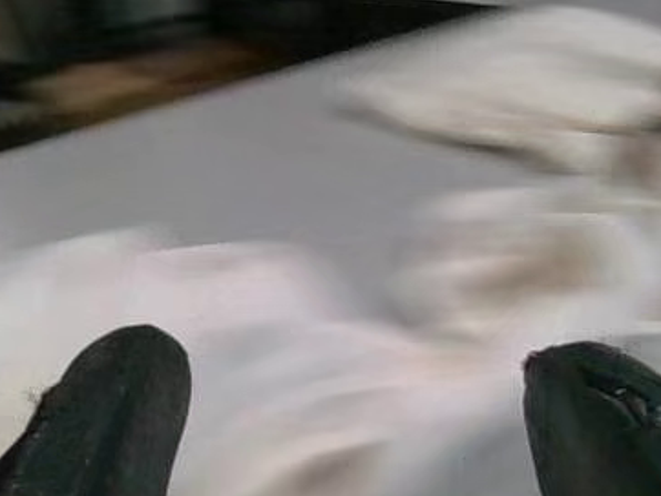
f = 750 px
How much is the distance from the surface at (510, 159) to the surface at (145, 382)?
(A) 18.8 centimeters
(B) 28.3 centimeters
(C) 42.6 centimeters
(C)

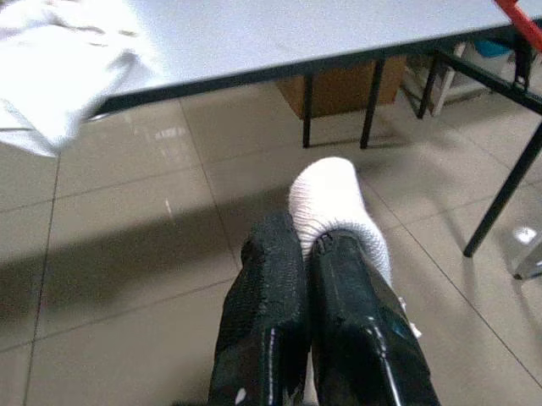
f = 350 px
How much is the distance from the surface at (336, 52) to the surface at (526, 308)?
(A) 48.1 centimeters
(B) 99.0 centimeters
(B)

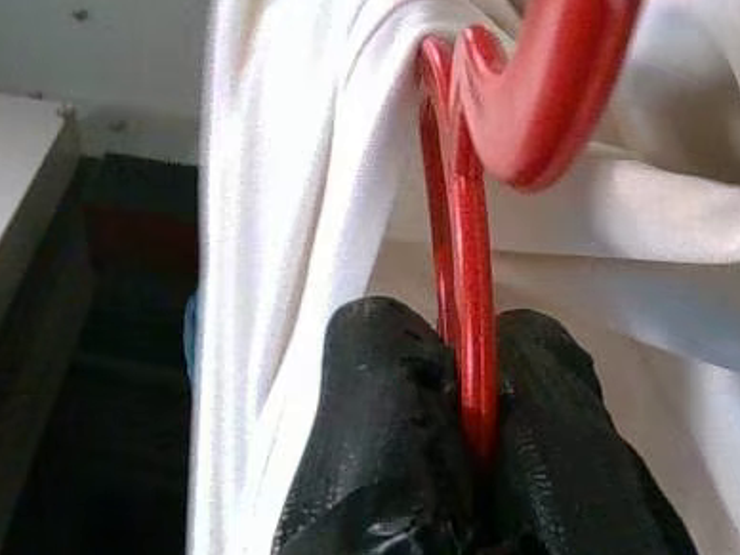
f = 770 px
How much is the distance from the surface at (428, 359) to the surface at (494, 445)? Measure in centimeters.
1.0 centimeters.

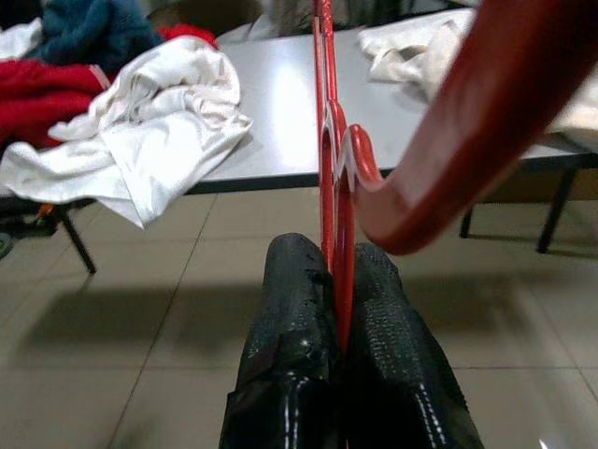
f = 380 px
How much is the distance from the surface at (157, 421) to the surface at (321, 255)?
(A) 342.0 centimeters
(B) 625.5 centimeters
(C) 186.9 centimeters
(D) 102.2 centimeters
(D)

